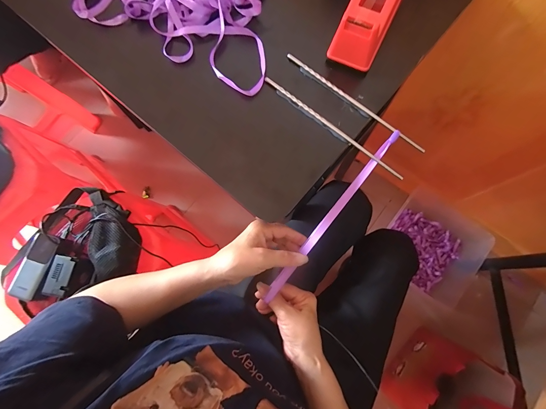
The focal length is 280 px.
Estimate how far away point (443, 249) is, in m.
0.934
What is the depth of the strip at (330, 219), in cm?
38.9
